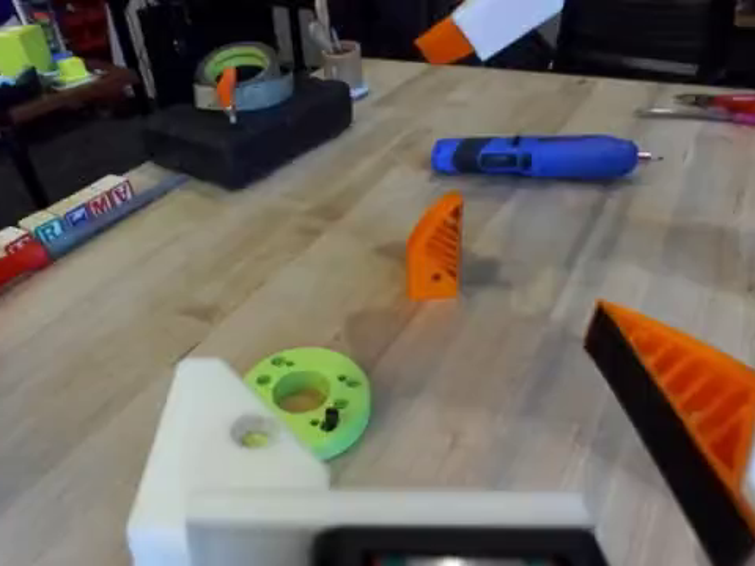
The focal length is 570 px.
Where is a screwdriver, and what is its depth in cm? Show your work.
Location: (535, 156)
Opposite edges: (431, 157), (651, 157)
Span in pixels = 651 - 431 = 220 px
Real span ≈ 23.9 cm
Depth = focal length × real span / span in pixels = 570 × 23.9 / 220 = 61.9 cm
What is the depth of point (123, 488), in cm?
35.0
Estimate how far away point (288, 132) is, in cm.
68.4
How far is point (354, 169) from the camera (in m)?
0.679
